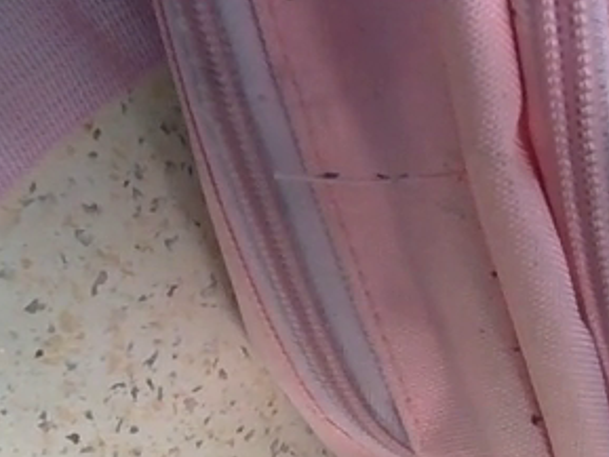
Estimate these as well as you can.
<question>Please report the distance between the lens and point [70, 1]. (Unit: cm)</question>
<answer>approx. 14.5 centimetres</answer>
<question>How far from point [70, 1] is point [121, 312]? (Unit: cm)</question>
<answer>approx. 5.8 centimetres</answer>
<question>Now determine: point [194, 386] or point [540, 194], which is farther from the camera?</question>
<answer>point [194, 386]</answer>
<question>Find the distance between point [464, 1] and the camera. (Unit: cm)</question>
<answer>approx. 10.6 centimetres</answer>
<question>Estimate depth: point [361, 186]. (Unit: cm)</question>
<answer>approx. 12.7 centimetres</answer>
